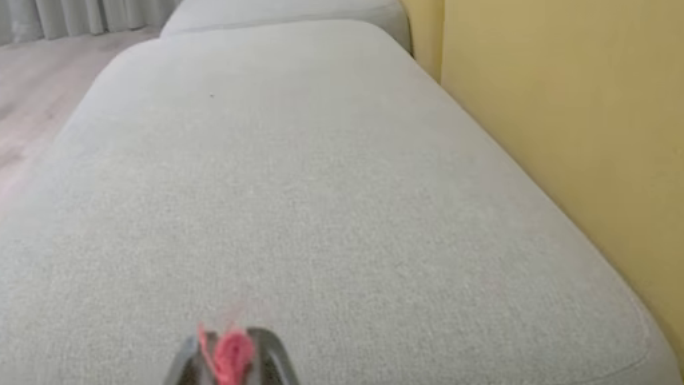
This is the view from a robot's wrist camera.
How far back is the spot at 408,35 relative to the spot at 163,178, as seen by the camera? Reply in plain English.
Around 95.3 cm deeper.
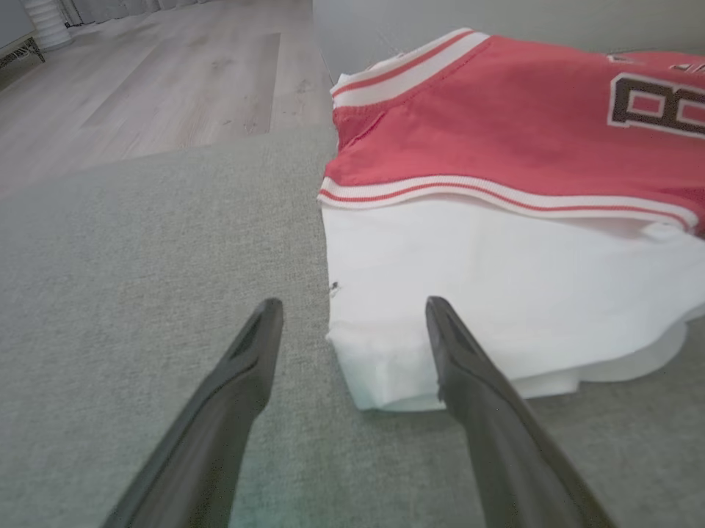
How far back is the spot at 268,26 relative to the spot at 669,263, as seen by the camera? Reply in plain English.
Around 192.3 cm deeper.
